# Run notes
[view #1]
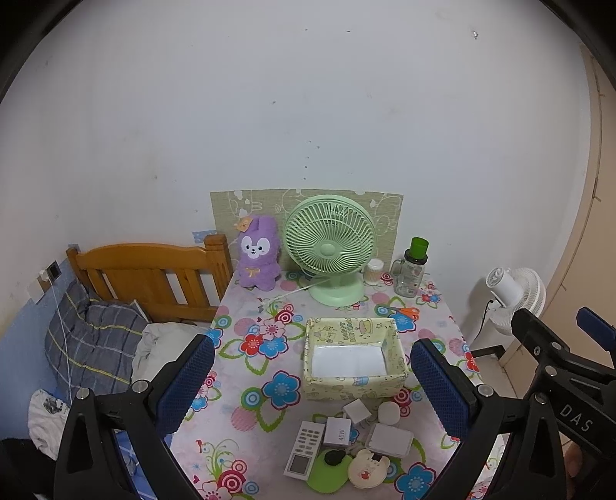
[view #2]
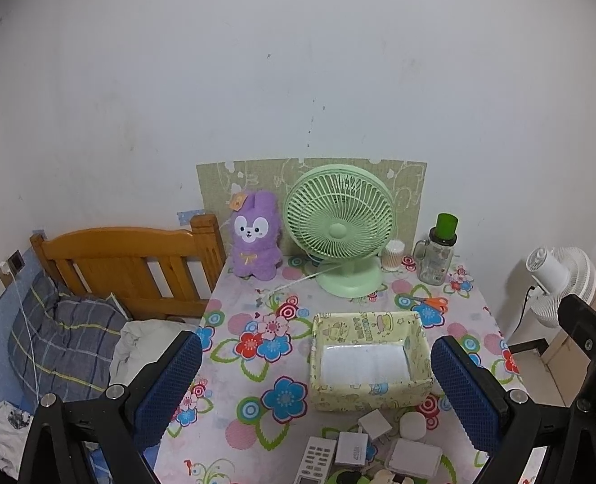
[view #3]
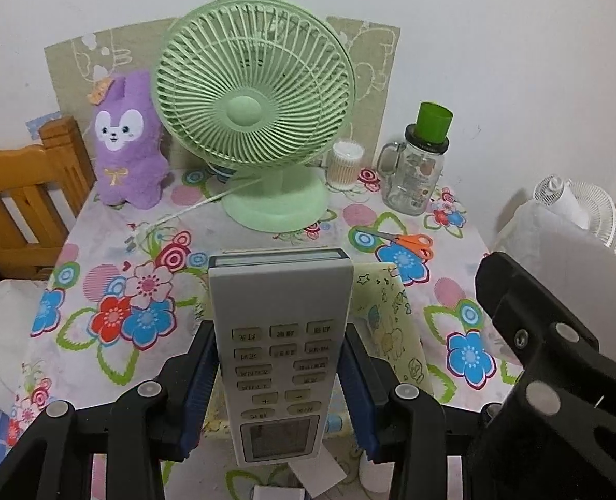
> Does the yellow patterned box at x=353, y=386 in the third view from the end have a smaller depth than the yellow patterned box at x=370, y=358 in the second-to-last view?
Yes.
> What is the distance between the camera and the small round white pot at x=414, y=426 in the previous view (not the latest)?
Roughly 36 centimeters.
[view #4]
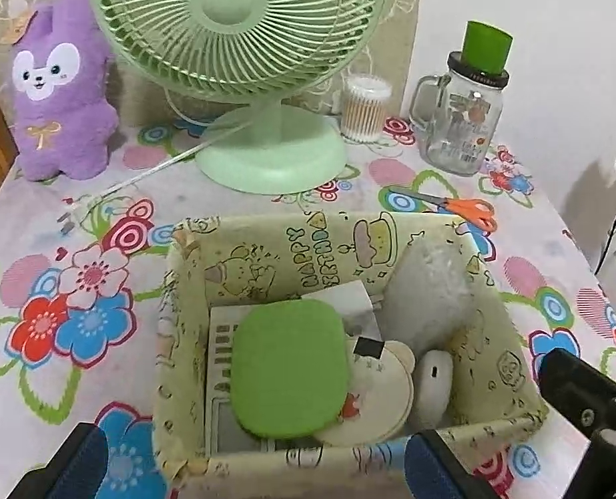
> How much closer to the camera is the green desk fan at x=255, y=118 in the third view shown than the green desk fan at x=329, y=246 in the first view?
23 centimeters.
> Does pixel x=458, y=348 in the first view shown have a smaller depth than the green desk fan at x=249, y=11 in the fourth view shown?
No.
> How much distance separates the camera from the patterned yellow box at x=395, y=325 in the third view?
Roughly 30 centimeters.
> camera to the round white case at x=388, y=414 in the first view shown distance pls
Roughly 39 centimeters.
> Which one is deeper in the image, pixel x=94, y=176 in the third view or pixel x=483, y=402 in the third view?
Pixel x=94, y=176 in the third view.
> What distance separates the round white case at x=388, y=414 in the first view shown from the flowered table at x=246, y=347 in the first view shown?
Roughly 37 centimeters.
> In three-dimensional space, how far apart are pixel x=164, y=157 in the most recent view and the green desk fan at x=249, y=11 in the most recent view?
Roughly 26 centimeters.
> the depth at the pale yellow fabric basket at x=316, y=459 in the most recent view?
Roughly 16 centimeters.
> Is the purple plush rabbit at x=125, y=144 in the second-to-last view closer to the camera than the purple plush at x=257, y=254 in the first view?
Yes.
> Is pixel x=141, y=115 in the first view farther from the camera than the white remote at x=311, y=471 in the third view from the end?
Yes.
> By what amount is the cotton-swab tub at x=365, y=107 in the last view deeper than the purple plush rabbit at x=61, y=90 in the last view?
Roughly 12 centimeters.
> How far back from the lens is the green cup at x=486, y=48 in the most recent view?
Roughly 38 centimeters.
